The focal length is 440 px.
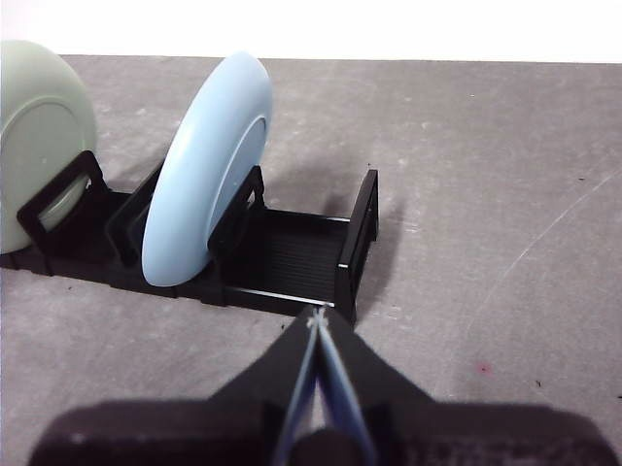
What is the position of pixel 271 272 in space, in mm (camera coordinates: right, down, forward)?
(-44, 38, 407)

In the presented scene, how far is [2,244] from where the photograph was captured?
401mm

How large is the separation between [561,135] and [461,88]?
0.162 meters

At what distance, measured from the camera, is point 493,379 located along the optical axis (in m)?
0.318

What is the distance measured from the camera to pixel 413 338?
0.348m

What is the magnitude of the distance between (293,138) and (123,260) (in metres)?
0.278

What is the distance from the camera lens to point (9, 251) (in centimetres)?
41.7

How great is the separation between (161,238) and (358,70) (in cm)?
52.4

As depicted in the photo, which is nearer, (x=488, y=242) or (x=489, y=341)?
(x=489, y=341)

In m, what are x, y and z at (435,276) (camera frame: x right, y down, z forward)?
(0.104, 0.040, 0.391)

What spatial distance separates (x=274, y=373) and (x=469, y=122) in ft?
1.783

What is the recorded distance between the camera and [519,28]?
650mm

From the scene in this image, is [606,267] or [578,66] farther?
[578,66]

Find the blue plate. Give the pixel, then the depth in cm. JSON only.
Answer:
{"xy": [206, 164], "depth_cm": 27.6}

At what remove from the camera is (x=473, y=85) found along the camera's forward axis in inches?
24.83

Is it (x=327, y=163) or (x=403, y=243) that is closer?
(x=403, y=243)

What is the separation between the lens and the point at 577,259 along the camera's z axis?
0.388 metres

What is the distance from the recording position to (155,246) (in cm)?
28.7
